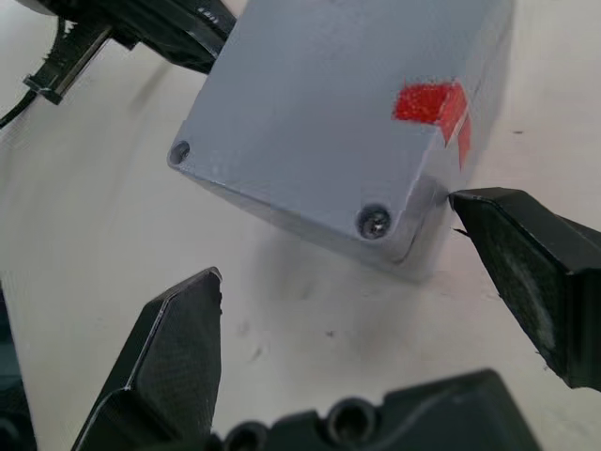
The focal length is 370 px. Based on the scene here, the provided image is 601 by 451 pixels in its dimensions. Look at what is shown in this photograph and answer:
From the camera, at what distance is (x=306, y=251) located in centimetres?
13.7

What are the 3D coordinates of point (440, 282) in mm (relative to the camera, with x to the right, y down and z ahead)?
(44, 19, 115)

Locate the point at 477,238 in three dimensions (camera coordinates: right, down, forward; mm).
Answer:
(43, 4, 90)

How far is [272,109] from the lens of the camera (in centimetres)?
9.4

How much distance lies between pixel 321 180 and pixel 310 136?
12mm

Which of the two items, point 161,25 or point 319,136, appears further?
point 161,25

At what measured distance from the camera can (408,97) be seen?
8.1cm

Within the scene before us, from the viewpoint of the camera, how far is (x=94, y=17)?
0.16 m

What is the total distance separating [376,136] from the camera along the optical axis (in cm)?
8.1

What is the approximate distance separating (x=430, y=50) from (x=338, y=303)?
0.278ft

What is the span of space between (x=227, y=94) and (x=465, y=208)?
0.229 ft

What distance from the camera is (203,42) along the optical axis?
13.2 cm

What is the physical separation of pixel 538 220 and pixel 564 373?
0.093 ft

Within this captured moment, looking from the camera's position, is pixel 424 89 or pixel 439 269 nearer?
pixel 424 89

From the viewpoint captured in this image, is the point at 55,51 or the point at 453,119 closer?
the point at 453,119

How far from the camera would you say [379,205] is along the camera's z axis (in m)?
0.07

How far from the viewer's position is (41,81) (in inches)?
6.09

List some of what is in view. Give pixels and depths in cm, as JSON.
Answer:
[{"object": "screw", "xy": [373, 221], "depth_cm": 7.2}]
